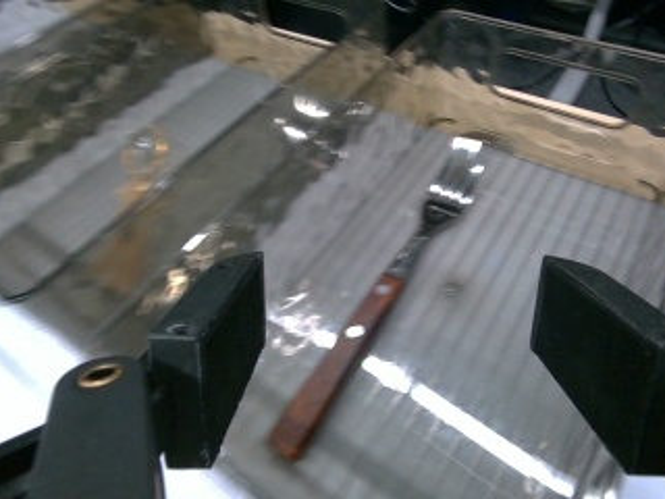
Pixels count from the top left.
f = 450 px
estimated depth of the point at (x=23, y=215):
30.9 centimetres
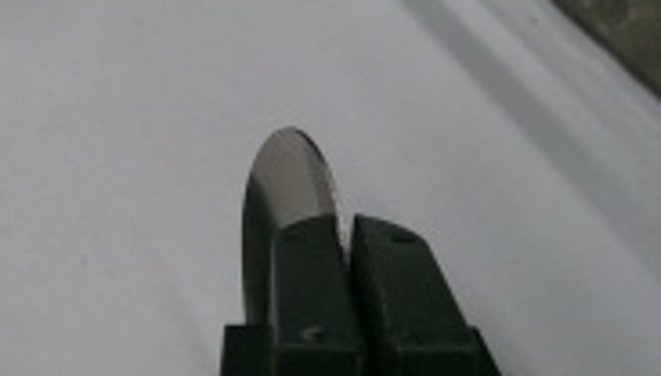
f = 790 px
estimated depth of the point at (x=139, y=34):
21.1 centimetres
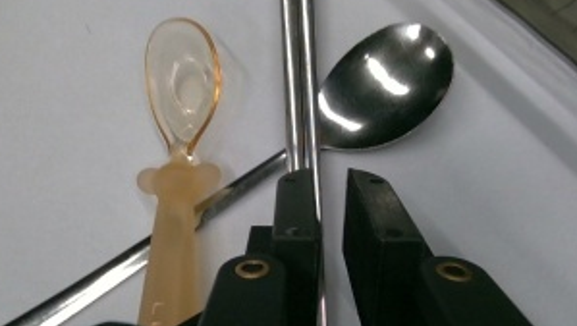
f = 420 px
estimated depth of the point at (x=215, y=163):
14.3 centimetres
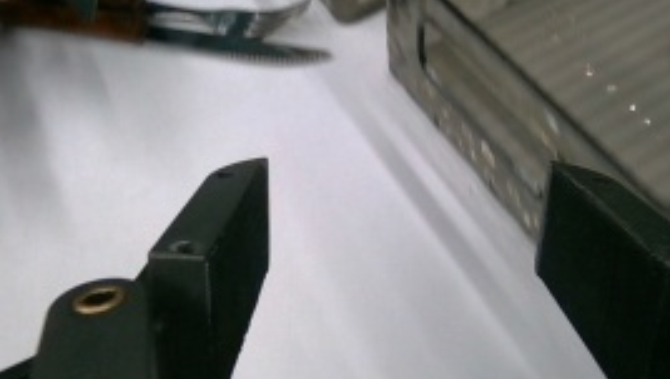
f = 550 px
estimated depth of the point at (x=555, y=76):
26.0 centimetres
